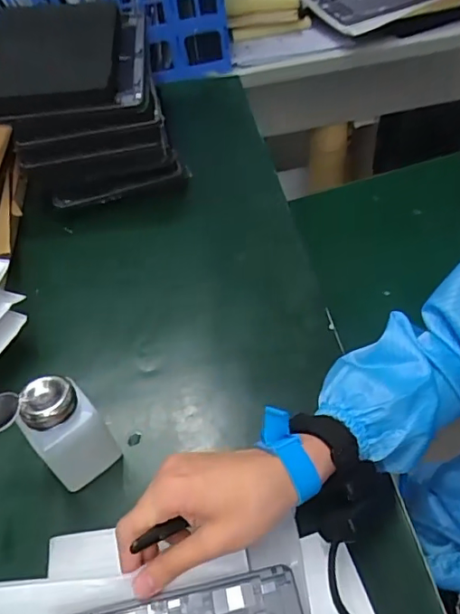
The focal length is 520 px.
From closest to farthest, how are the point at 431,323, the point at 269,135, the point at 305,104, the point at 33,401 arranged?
the point at 33,401 → the point at 431,323 → the point at 305,104 → the point at 269,135

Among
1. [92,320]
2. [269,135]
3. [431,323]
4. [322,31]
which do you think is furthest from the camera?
[269,135]

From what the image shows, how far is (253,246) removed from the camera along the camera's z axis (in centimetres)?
61.5

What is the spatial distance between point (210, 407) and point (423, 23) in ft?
2.509

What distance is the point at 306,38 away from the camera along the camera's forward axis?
89.9 cm

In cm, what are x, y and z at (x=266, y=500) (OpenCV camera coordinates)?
(2.4, 13.0, 34.6)

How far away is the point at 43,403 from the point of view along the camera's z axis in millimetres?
381

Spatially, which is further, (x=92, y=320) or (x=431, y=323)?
(x=92, y=320)

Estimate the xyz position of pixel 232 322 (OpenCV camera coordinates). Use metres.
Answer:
(0.003, 0.016, 0.548)

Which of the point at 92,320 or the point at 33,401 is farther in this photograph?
the point at 92,320

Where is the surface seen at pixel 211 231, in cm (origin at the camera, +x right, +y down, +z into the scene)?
(-2.3, -9.2, 62.7)

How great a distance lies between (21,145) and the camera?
23.18 inches

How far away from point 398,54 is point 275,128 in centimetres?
28.3

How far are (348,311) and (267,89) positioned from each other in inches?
16.14

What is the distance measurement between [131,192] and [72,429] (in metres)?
0.350

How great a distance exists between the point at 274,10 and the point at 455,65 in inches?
15.79

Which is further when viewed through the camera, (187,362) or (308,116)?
(308,116)

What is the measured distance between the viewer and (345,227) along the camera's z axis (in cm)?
94.0

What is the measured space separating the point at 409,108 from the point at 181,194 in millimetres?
686

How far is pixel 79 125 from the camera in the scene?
585 millimetres

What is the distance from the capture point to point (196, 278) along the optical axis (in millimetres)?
587

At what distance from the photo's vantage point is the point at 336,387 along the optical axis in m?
0.423

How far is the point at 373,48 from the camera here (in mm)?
847
